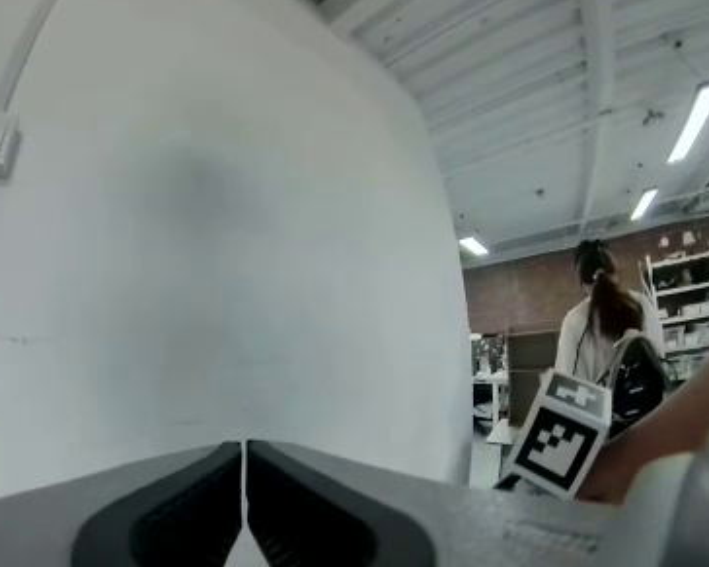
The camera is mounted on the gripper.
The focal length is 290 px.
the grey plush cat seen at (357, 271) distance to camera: can't see any grey plush cat
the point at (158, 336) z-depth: 364 mm
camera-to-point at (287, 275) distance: 616 mm
